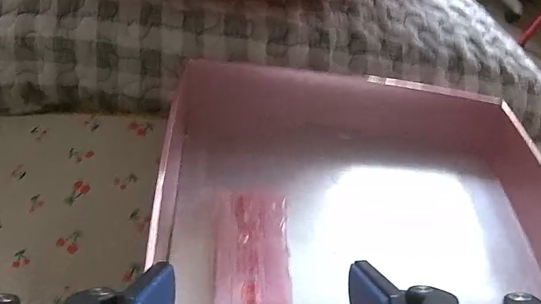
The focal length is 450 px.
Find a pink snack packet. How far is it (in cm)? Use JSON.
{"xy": [253, 282], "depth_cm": 19.8}
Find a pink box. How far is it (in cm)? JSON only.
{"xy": [422, 182], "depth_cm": 30.3}
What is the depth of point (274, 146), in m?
0.30
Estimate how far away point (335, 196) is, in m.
0.28
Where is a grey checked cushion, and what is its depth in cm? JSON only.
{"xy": [43, 34], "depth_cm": 27.0}
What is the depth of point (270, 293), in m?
0.20
